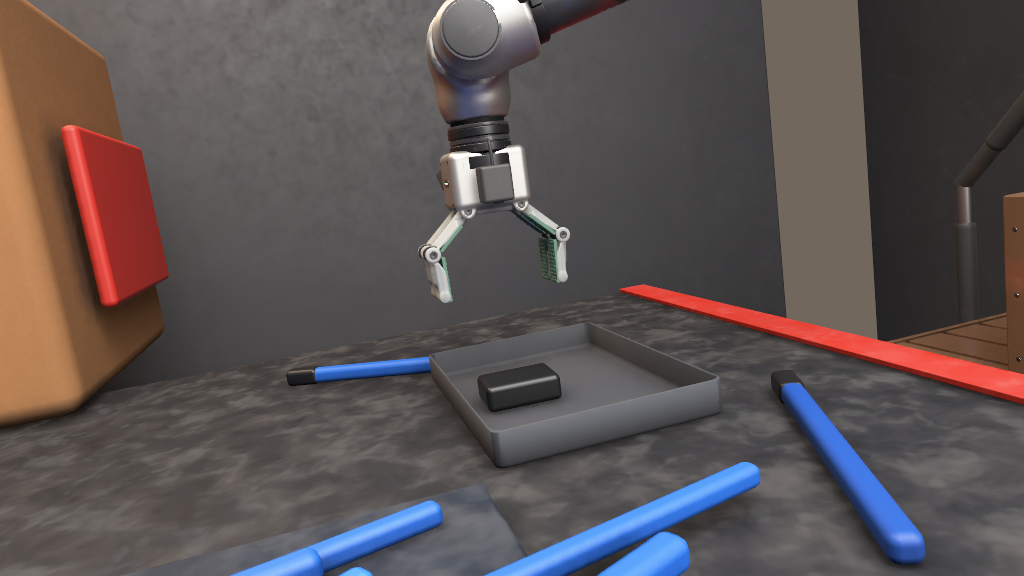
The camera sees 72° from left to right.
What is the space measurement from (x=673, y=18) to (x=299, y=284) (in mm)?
1400

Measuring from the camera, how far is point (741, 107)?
2303mm

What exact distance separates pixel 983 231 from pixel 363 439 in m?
2.621

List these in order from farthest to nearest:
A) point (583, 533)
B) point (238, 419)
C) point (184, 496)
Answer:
point (238, 419), point (184, 496), point (583, 533)

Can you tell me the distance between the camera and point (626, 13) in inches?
84.89

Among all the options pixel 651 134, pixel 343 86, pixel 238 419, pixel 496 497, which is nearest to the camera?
pixel 496 497

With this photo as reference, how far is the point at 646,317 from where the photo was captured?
1.073 meters

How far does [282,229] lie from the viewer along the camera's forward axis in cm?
194.9

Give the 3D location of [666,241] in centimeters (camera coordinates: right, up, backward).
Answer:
(50.1, 15.1, -228.2)

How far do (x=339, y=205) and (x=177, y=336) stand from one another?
56.1 cm

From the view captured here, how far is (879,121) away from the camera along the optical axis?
289.5cm

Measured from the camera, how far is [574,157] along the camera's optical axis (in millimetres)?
2162

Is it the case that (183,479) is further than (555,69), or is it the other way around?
(555,69)

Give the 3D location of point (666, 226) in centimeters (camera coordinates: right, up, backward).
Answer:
(50.0, 19.9, -227.6)

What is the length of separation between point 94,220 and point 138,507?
1.899 ft

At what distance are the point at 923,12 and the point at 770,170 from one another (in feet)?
3.101

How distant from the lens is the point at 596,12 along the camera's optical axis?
25.26 inches

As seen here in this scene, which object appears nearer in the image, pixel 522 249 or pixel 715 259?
pixel 522 249

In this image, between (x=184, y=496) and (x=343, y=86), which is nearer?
(x=184, y=496)

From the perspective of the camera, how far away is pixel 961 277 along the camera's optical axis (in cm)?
141.5

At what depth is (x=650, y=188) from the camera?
2.245 meters

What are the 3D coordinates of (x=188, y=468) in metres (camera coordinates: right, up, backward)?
(-0.322, -0.180, -0.699)

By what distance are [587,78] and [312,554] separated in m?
1.930
